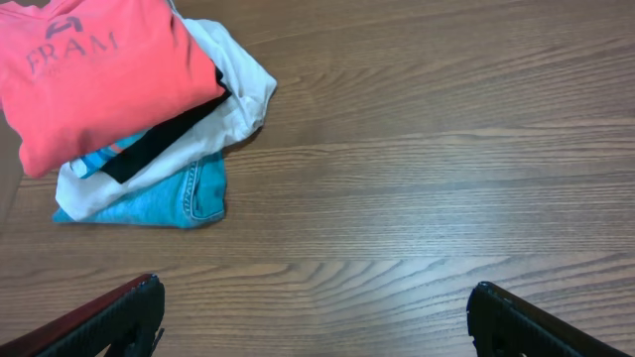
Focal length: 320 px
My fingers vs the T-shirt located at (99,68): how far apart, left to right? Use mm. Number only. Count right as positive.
-224

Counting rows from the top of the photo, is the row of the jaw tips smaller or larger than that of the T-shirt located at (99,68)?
larger

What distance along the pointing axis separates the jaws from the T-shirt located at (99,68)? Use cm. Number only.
27.2

